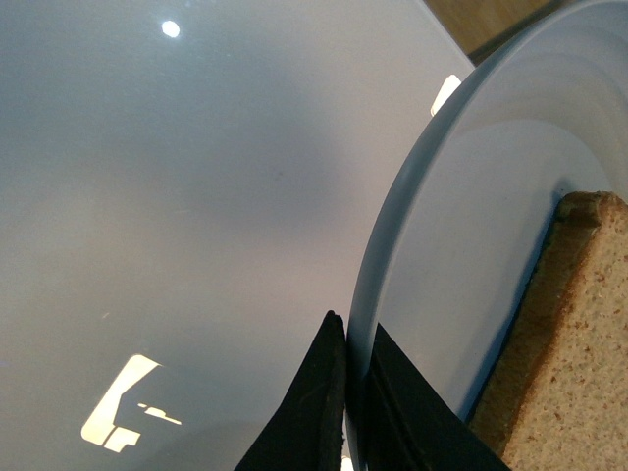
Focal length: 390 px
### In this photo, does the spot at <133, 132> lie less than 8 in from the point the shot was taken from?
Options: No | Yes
No

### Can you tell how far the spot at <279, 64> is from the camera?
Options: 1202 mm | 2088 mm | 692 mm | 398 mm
398 mm

